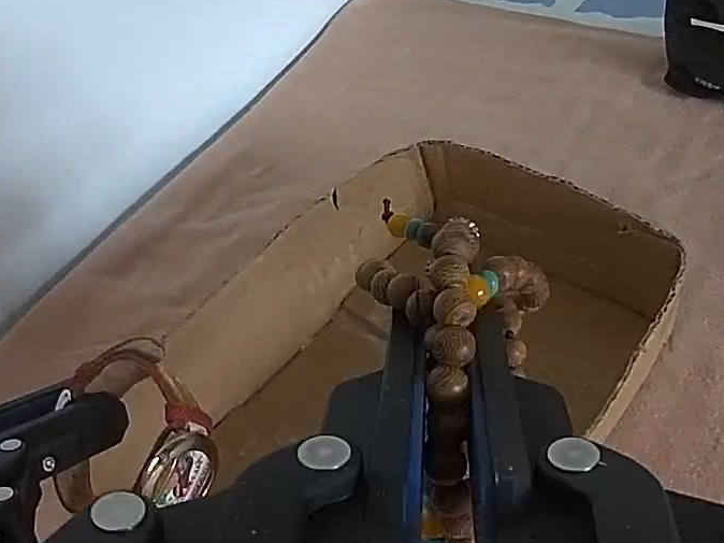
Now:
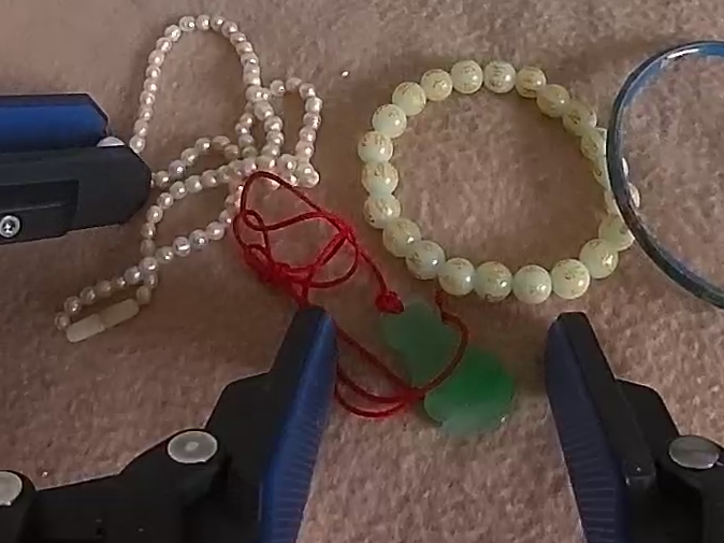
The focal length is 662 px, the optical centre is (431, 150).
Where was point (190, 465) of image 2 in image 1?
on the gripper
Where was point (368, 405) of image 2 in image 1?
out of view
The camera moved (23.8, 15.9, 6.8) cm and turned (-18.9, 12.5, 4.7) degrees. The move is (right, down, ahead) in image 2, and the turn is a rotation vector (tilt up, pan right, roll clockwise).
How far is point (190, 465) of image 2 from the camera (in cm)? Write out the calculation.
In image 1: it moves with the camera, so can't triangulate
Depth ≈ 7.1 cm
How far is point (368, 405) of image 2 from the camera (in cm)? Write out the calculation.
In image 1: out of view, so can't triangulate
Depth ≈ 12.1 cm
